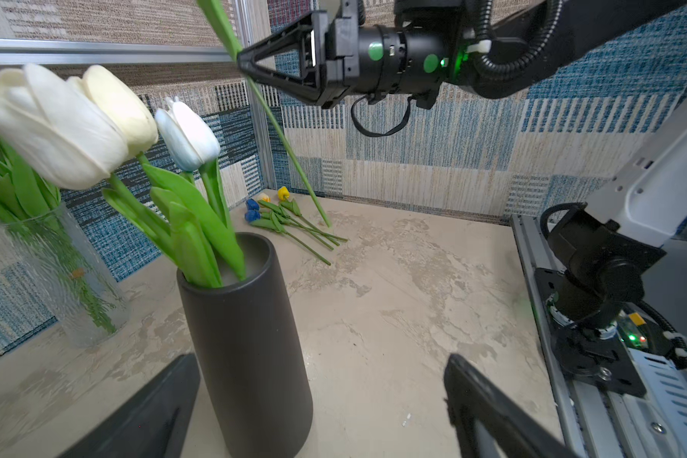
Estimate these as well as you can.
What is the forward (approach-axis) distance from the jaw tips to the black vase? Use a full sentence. The remaining forward travel before the fingers are even with the black vase is 67 mm.
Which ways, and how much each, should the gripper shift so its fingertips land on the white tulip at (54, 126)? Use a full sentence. Seen from the gripper's frame, the fingertips reach the white tulip at (54, 126) by moving 100 mm left, 74 mm up and 43 mm forward.
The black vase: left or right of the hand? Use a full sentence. To line up with the black vase, the gripper must shift left.
